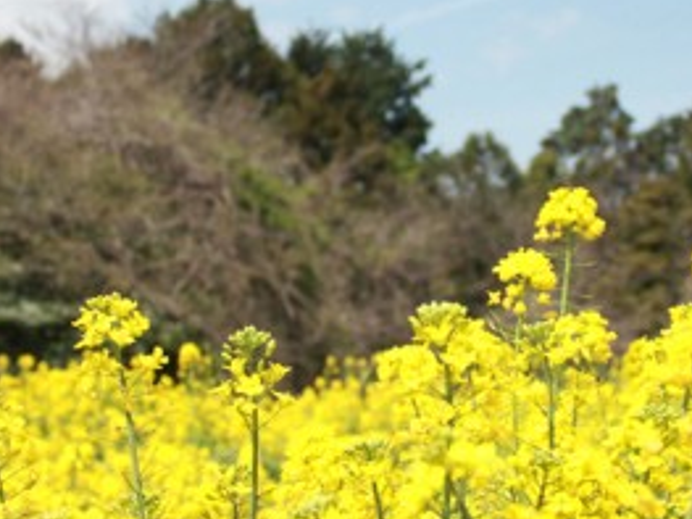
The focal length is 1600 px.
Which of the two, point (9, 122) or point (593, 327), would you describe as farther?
point (9, 122)

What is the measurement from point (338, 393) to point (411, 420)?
10.4 meters

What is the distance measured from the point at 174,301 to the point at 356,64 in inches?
712

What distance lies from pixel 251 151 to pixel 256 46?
12.0m

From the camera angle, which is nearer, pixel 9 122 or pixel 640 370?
pixel 640 370

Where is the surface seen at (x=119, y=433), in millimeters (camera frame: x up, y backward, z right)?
(-326, -3097, -423)

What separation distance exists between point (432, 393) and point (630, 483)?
0.40 metres

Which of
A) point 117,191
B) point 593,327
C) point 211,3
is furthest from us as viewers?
point 211,3

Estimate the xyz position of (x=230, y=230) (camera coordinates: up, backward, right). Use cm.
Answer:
(32, -1753, -124)

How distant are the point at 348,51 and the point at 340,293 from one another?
53.6 feet

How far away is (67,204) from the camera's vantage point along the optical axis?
1701cm

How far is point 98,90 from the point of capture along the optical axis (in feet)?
60.7

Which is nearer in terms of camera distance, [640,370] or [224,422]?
[640,370]

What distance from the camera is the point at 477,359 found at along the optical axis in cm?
252

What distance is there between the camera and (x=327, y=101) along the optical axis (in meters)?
31.2

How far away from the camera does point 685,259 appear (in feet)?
71.2

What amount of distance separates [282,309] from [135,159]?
2.35m

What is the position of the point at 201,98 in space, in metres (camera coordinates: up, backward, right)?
(2.00, -20.21, -1.79)

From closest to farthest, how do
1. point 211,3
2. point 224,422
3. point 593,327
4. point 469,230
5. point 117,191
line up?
point 593,327
point 224,422
point 117,191
point 469,230
point 211,3

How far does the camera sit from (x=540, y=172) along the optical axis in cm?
2931

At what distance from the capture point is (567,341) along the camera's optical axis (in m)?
2.79

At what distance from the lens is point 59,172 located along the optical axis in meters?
17.2

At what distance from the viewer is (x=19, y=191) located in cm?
1695
